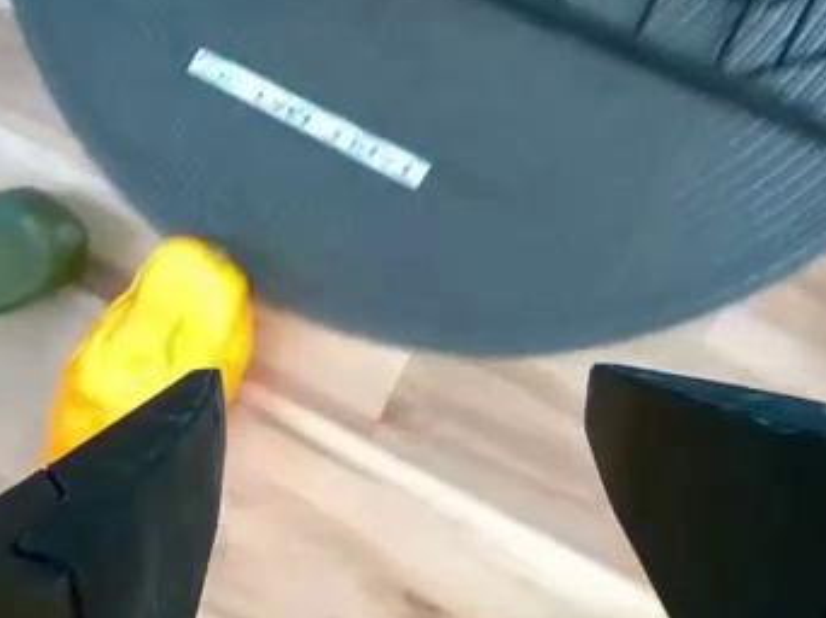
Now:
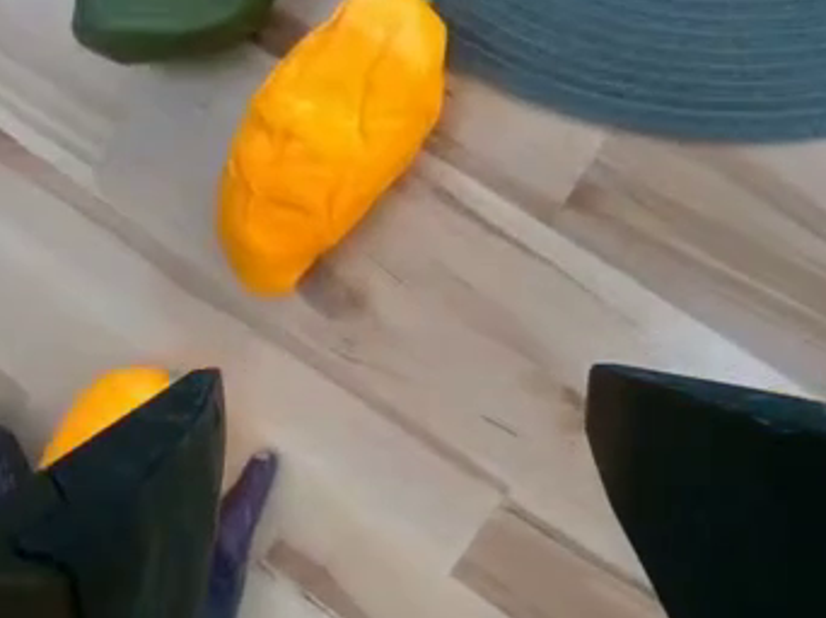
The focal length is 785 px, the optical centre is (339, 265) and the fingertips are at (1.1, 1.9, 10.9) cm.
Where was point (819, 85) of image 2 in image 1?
[586, 300]
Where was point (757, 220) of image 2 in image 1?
[551, 423]
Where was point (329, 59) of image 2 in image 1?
[132, 327]
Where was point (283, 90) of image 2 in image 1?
[94, 359]
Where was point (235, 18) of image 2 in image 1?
[44, 283]
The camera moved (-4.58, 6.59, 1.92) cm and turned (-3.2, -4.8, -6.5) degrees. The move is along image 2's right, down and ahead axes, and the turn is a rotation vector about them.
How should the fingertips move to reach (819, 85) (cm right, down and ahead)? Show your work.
Match in image 1: (586, 300)
Lens distortion: small
With the camera's turn undone = (586, 300) rotated by (3.2, 4.8, 6.5) degrees = (656, 289)
Shift in y = 289 - 85 = 204 px
Pixels from centre = 289 - 265 = 24 px
Depth = (focal length * move down - pixels from centre * move ahead) / shift = (785 * 6.59 - 24 * 1.92) / 204 = (5173.15 - 46.08) / 204 = 5127.07 / 204 = 25.1 cm
Right of the camera ≈ 15.5 cm
Down from the camera ≈ -5.8 cm
From the fingertips = (right, down, depth) - fingertips = (15.5, -5.8, 25.1) - (1.1, 1.9, 10.9) = (14.4, -7.7, 14.2) cm
Between the fingers? no
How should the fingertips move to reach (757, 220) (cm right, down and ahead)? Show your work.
Match in image 1: (551, 423)
Lens distortion: small
With the camera's turn undone = (551, 423) rotated by (3.2, 4.8, 6.5) degrees = (603, 408)
Shift in y = 408 - 220 = 188 px
Pixels from centre = 408 - 265 = 143 px
Depth = (focal length * move down - pixels from centre * move ahead) / shift = (785 * 6.59 - 143 * 1.92) / 188 = (5173.15 - 274.56) / 188 = 4898.59 / 188 = 26.1 cm
Right of the camera = (x - centre x) * depth / focal length = (757 - 339) * 26.1 / 785 = 13.9 cm
Down from the camera = (y - centre y) * depth / focal length = (220 - 265) * 26.1 / 785 = -1.5 cm
From the fingertips = (right, down, depth) - fingertips = (13.9, -1.5, 26.1) - (1.1, 1.9, 10.9) = (12.8, -3.4, 15.2) cm
Between the fingers? no
